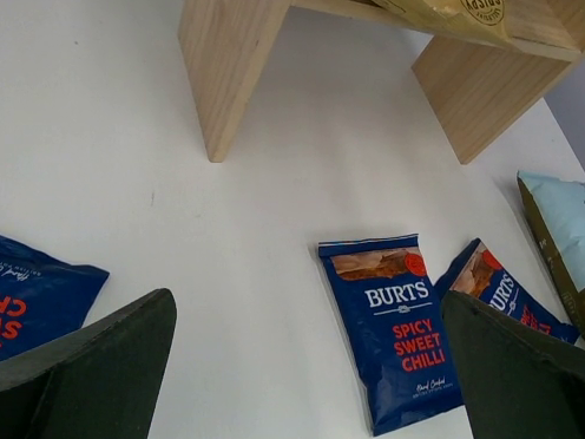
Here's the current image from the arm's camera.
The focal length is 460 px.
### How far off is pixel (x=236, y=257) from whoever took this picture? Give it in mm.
About 456 mm

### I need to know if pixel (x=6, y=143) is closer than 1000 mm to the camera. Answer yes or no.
Yes

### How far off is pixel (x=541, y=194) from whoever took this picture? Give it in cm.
About 63.3 cm

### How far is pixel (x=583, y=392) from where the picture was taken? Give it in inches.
About 2.8 in

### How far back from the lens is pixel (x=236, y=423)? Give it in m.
About 0.376 m

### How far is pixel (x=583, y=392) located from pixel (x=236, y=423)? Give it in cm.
About 35.0 cm

